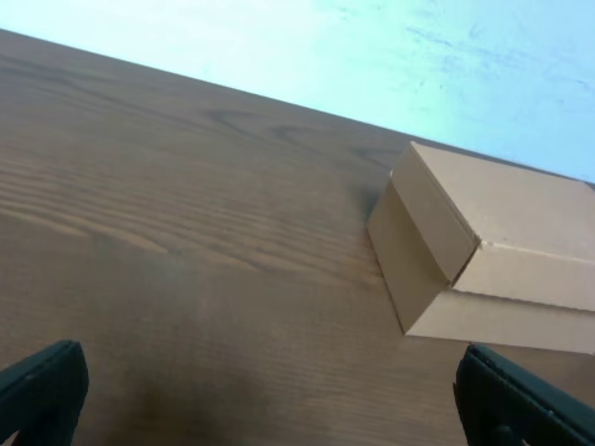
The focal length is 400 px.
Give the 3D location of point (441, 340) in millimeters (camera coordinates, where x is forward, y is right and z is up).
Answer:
(332, 116, -94)

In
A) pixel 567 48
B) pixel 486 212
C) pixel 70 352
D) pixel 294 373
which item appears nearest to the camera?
pixel 70 352

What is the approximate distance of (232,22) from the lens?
525 millimetres

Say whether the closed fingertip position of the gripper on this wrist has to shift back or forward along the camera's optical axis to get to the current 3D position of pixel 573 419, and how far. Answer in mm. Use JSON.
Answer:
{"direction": "back", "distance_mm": 29}

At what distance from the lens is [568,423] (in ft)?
0.214

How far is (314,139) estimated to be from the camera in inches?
21.06

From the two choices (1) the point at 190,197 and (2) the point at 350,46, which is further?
(2) the point at 350,46

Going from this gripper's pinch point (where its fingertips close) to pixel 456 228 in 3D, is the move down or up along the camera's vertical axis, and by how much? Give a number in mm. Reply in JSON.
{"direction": "up", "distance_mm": 30}

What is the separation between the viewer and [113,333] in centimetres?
24.6

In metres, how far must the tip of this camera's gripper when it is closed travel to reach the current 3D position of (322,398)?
0.185

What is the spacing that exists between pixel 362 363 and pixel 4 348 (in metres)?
0.228

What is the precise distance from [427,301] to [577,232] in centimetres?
12.4

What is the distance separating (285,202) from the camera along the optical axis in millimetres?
409

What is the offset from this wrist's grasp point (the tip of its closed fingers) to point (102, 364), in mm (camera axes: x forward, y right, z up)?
(134, -108, -50)

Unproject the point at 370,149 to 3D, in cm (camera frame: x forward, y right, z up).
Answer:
(56.3, 9.9, 10.1)

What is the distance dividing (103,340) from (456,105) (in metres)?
0.576

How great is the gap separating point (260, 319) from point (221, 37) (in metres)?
0.409

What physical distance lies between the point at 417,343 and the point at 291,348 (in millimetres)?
105

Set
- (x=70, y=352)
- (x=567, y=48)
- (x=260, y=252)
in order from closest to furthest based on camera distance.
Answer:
(x=70, y=352) → (x=260, y=252) → (x=567, y=48)

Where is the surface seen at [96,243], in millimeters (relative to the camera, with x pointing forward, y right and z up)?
(294, -153, -15)

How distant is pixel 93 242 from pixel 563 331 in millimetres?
381

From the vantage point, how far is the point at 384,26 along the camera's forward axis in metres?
0.540

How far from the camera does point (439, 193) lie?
0.302 meters

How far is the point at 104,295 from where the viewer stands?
0.867 feet

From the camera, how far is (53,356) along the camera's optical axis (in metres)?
0.082

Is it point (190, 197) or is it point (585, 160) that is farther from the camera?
point (585, 160)

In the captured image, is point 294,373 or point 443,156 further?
point 443,156
